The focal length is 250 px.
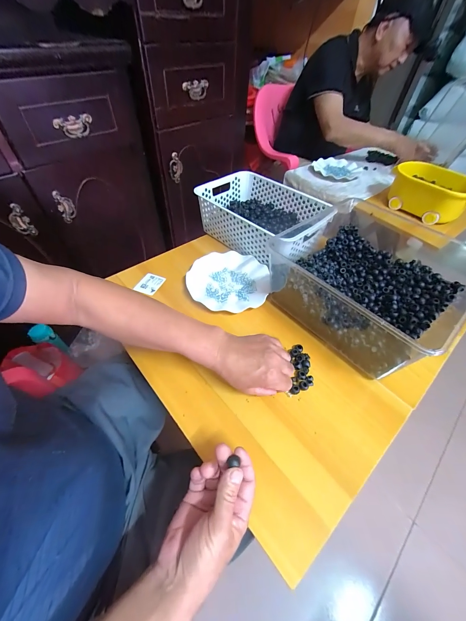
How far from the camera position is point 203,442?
14.35 inches

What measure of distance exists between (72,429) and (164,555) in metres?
0.171

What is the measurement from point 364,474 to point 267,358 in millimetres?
204

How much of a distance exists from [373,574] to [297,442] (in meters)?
0.574

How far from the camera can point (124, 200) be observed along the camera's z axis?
772 mm

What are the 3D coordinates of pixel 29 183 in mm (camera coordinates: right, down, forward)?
(-506, -315, 624)

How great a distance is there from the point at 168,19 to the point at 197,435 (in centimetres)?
90.2

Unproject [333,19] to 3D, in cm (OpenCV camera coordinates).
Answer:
(47.6, -138.0, 119.1)

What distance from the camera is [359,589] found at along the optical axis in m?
0.602

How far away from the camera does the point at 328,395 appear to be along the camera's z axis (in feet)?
1.365

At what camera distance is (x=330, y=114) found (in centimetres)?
99.0

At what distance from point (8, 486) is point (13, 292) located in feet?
0.596

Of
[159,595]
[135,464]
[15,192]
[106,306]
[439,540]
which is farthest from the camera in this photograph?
[439,540]

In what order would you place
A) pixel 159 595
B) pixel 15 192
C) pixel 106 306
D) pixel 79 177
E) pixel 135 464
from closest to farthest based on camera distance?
1. pixel 159 595
2. pixel 106 306
3. pixel 135 464
4. pixel 15 192
5. pixel 79 177

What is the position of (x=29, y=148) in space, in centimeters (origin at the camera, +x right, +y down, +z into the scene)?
(-47.0, -37.5, 58.1)

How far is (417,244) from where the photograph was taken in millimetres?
1188

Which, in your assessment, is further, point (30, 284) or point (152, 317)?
point (152, 317)

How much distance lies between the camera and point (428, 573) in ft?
3.168

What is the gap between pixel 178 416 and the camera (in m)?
0.385

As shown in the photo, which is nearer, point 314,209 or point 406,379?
point 406,379

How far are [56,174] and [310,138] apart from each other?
1055 millimetres

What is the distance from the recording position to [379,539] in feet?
2.169

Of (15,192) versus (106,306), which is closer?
(106,306)
